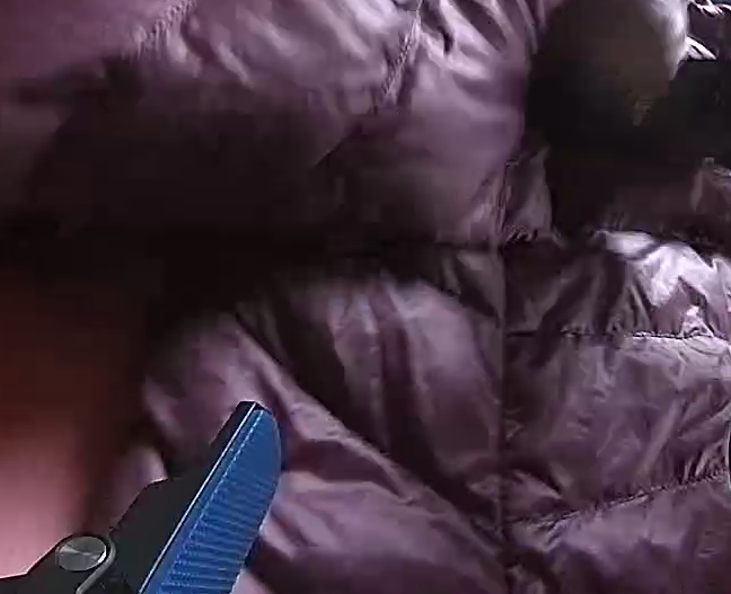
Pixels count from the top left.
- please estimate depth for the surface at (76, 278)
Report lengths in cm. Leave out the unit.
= 16.2
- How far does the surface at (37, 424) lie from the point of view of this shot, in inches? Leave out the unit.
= 5.5
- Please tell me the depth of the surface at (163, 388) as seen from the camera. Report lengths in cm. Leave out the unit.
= 14.9
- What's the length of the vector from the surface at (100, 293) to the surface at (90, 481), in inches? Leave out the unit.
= 1.9
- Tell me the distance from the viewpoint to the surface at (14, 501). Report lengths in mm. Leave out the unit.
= 128
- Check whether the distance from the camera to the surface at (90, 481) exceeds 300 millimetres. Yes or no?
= no
